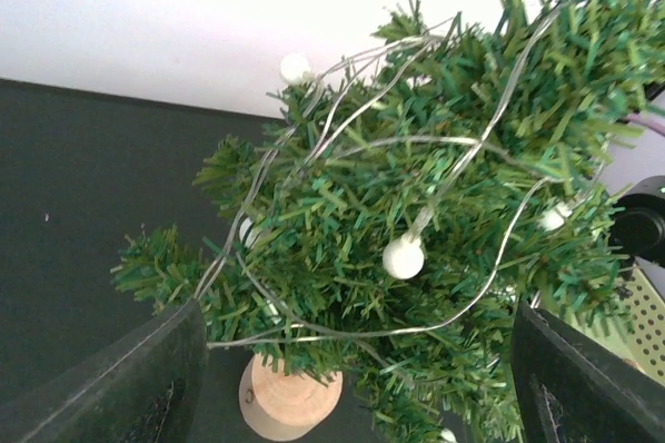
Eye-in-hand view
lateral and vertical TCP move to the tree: right: 0.034 m, up: 0.016 m
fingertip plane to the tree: 0.067 m
